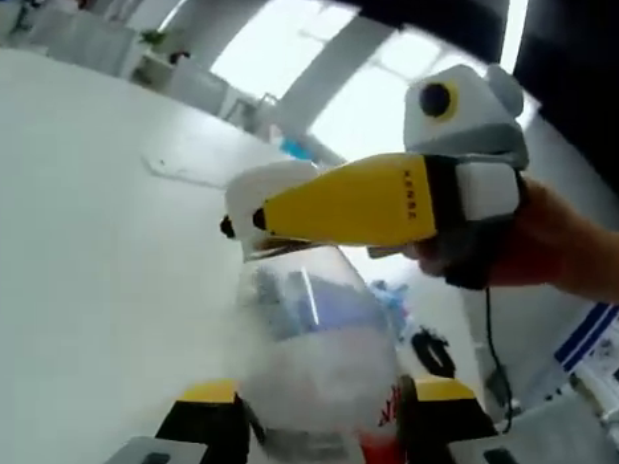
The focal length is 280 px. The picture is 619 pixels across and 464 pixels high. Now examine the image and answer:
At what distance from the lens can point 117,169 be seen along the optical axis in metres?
0.262

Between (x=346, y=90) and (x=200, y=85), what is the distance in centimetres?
186.8

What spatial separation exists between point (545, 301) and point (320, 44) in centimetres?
365.0

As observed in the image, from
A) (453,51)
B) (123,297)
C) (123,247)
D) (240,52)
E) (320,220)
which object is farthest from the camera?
(240,52)

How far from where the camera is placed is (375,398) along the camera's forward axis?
0.072 meters

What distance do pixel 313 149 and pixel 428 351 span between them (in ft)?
8.967

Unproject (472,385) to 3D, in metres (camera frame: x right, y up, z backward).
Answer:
(0.318, -0.290, -0.419)

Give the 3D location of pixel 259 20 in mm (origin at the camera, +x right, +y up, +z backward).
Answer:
(-783, 3268, -3370)

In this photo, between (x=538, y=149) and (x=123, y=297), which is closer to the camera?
(x=123, y=297)

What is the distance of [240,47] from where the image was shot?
3.467m

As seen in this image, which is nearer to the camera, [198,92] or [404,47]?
[198,92]

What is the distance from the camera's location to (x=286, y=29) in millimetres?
3148

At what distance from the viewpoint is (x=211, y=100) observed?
1.475 meters

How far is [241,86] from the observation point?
3.379m

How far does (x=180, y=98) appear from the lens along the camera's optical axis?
128.6 centimetres

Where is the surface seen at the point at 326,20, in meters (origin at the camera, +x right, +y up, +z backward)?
(0.197, 2.778, -2.908)

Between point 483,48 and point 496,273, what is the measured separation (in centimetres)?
330.3

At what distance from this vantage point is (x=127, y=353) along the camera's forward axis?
123 mm

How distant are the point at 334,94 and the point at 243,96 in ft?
4.317

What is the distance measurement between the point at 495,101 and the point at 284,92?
3.417 metres

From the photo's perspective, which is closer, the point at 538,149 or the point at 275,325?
the point at 275,325

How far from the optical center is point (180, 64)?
1.160 meters

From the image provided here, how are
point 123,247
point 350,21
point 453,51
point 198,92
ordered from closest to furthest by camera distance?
point 123,247 < point 198,92 < point 453,51 < point 350,21
